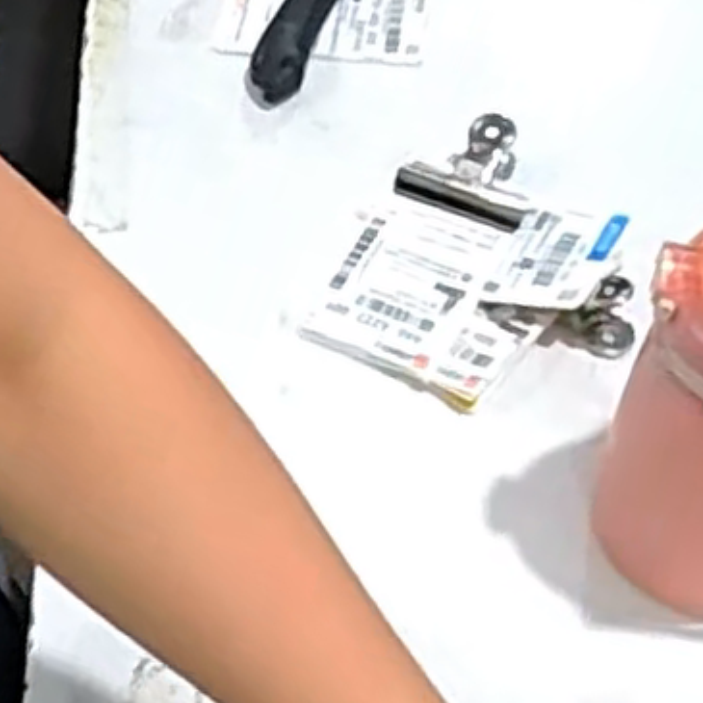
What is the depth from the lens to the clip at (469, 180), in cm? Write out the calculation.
Opposite edges: (395, 194), (520, 195)
Physical span across the view ≈ 6.8 cm
Apparent span = √((520 − 395)² + (195 − 194)²) = 125 px
Focal length ≈ 1270 px
Distance from the camera = focal length × physical span / apparent span = 1270 × 6.8 / 125 = 69.1 cm
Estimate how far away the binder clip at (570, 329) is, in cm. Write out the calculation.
Opposite edges: (486, 317), (632, 286)
Physical span across the view ≈ 7.6 cm
Apparent span = √((632 − 486)² + (317 − 286)²) = 149 px
Distance from the camera = focal length × physical span / apparent span = 1270 × 7.6 / 149 = 64.8 cm
